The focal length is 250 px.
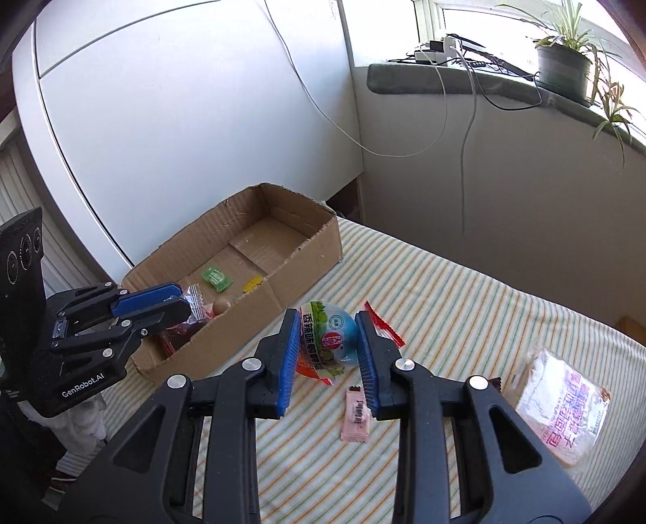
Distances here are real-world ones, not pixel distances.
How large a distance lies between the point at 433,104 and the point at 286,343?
0.548 m

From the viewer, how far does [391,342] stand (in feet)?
0.298

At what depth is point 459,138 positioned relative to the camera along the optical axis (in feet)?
1.426

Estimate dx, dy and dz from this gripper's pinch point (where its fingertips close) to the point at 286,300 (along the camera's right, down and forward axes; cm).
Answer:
(-4.0, 1.0, 11.7)

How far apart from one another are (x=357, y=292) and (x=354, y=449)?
0.155 metres

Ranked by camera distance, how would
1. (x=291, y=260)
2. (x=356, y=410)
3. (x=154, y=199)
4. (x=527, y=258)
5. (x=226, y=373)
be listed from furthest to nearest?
1. (x=527, y=258)
2. (x=154, y=199)
3. (x=291, y=260)
4. (x=356, y=410)
5. (x=226, y=373)

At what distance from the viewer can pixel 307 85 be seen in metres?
0.426

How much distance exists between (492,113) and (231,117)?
487mm

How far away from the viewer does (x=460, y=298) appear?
0.225 metres

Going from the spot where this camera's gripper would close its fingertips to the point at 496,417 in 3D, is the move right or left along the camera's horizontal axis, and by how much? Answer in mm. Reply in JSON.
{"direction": "right", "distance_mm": 49}

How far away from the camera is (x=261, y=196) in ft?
1.167

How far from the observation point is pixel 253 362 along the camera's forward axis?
3.01 inches

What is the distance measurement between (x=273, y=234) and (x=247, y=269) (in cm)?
6.5

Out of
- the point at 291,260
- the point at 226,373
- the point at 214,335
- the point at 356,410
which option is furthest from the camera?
the point at 291,260

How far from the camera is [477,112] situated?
36.8cm

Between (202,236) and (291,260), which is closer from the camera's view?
(291,260)

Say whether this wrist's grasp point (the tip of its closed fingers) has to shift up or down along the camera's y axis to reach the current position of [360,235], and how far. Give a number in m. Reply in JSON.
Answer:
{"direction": "up", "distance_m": 0.062}

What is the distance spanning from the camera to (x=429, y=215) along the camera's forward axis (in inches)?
24.40

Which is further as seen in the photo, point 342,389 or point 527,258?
point 527,258

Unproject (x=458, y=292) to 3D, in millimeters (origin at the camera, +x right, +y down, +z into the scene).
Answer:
(139, 39, 231)

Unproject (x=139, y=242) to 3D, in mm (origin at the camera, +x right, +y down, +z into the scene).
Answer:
(-283, -18, 304)

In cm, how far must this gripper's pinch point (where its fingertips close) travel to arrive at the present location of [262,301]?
10.5

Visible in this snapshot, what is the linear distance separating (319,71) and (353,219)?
1.571ft

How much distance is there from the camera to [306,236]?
32.8 cm

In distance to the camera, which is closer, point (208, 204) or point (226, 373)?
point (226, 373)

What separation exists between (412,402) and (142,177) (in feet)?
1.275

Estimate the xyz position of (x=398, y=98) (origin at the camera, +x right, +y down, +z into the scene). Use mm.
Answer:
(169, -358, 472)
